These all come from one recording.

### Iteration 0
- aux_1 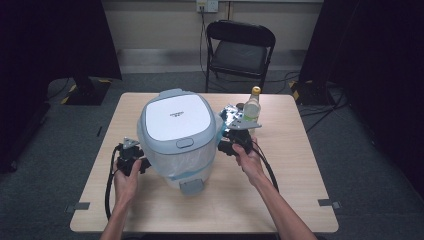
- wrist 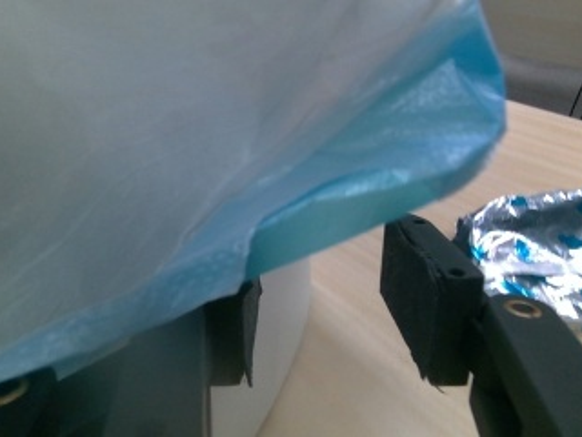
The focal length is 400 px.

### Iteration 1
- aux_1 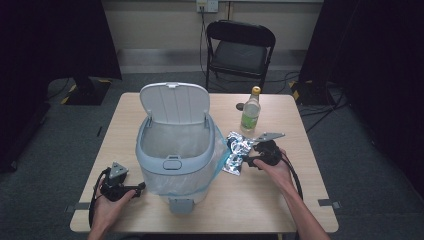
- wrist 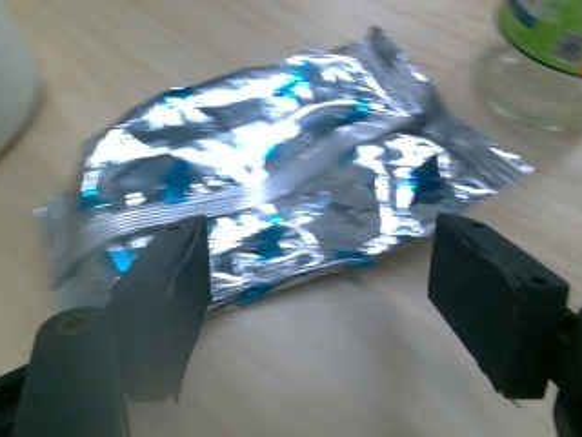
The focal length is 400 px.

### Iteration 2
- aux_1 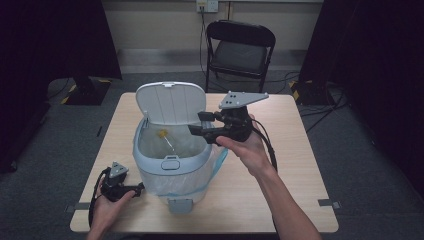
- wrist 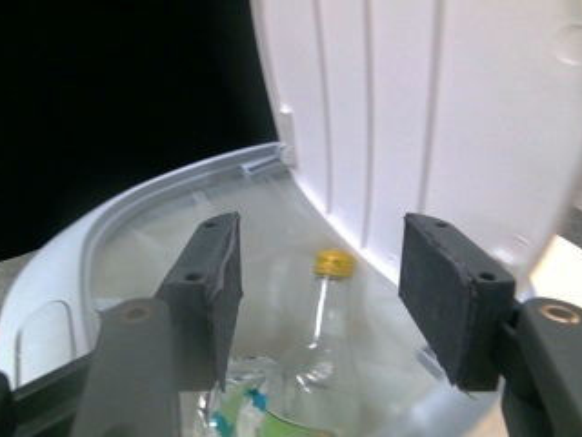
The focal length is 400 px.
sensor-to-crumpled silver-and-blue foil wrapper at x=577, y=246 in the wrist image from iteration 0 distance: 9.8 inches
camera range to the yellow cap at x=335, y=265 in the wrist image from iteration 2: 11.1 inches
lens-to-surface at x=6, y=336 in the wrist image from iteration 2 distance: 6.0 inches
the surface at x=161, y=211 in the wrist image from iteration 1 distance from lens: 5.7 inches
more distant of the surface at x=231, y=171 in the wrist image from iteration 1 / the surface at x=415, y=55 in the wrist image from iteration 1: the surface at x=415, y=55 in the wrist image from iteration 1
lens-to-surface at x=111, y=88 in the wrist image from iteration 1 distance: 7.6 inches
